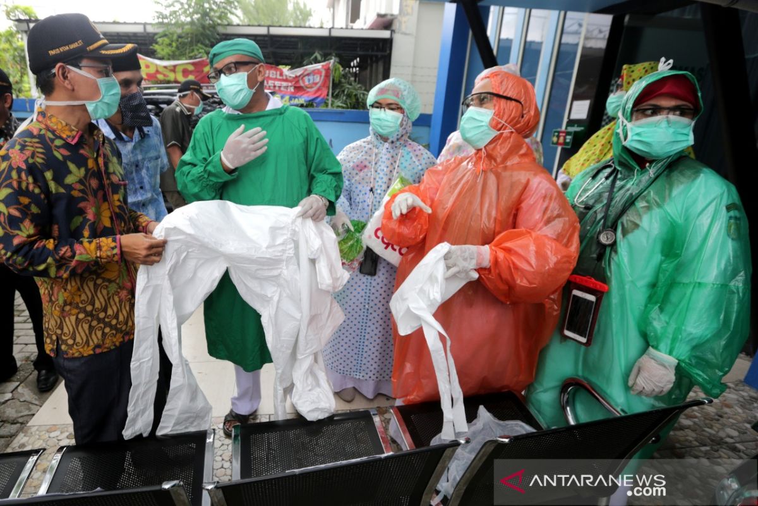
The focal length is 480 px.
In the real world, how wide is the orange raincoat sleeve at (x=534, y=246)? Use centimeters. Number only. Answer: 19.7
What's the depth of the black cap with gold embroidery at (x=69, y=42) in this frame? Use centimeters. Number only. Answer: 113.6
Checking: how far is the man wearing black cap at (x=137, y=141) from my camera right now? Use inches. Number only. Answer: 78.8
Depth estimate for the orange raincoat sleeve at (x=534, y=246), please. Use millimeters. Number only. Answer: 1181
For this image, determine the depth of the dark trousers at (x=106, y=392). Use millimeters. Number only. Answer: 1280
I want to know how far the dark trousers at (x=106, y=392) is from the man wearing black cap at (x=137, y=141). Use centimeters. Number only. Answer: 113.8
